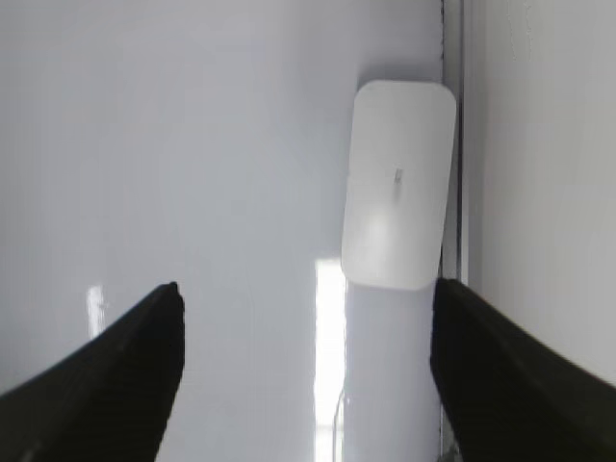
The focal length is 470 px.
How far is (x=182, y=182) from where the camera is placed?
0.34 meters

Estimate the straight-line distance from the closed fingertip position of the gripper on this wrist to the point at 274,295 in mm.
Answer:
227

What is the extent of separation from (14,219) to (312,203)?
0.756ft

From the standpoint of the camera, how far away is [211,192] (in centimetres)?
34.3

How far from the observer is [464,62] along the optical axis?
31.2 centimetres

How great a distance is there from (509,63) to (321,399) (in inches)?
10.53

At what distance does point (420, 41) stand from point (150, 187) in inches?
8.46

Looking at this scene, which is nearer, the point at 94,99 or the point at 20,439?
the point at 20,439

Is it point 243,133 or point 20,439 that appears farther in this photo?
point 243,133

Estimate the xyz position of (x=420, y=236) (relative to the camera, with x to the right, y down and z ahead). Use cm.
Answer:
(7.4, 1.5, 31.8)

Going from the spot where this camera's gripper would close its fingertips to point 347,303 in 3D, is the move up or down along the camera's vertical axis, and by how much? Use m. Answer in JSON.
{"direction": "down", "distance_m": 0.039}

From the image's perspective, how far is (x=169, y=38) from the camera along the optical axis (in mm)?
336

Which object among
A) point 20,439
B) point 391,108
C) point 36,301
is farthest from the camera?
point 36,301

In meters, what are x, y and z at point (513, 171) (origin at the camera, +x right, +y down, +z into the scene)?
(0.136, -0.028, 0.318)

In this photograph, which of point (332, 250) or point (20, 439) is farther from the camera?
point (332, 250)

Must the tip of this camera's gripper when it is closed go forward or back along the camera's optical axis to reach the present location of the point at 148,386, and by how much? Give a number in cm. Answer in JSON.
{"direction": "back", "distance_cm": 2.5}

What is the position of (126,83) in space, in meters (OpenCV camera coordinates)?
(-0.132, -0.094, 0.343)

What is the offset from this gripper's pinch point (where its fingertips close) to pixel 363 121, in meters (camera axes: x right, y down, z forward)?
(0.037, -0.087, 0.196)

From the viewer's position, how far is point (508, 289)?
326mm

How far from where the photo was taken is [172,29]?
0.34m

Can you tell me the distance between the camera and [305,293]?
341 millimetres

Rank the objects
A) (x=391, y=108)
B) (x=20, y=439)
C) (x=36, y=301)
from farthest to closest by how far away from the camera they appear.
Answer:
(x=36, y=301)
(x=391, y=108)
(x=20, y=439)

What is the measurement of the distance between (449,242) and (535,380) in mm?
254

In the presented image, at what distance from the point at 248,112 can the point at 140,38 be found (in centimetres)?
9.4

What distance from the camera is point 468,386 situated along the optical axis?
0.10 meters

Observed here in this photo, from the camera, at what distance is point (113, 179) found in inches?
13.84

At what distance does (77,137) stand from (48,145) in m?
0.02
